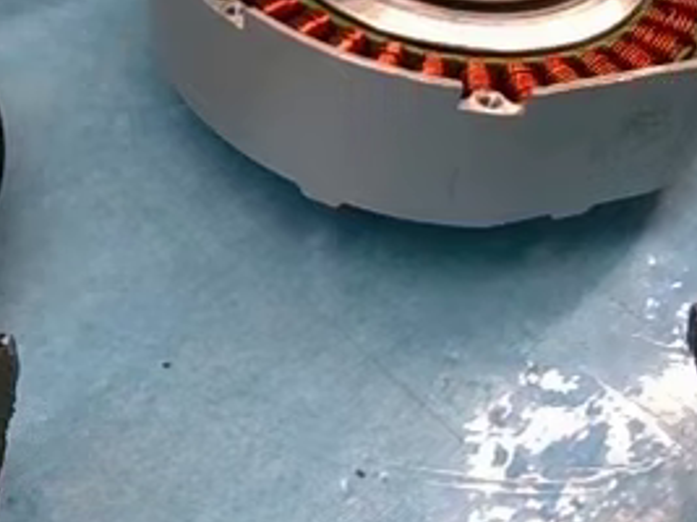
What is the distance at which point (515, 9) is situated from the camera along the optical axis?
0.143 m

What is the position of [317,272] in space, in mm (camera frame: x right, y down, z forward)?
(-4, 2, 141)

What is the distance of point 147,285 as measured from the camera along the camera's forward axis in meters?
0.133

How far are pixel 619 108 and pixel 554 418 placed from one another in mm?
40

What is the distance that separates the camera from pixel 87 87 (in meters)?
0.158

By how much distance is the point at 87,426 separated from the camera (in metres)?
0.119

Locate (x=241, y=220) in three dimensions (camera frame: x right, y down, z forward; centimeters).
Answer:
(-1.5, -0.6, 14.4)

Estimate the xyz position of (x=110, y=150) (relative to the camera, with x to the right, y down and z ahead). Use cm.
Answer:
(-3.5, -1.6, 14.9)

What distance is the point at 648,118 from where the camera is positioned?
134 mm

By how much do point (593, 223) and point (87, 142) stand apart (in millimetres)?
77

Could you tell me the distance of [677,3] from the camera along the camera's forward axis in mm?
152

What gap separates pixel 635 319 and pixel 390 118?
47 millimetres

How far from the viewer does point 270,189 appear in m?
0.150

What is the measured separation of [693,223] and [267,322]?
7.0 centimetres

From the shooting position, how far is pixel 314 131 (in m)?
0.131

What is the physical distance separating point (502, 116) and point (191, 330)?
0.047 meters

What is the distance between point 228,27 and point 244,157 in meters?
0.028

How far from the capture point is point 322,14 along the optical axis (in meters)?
0.139
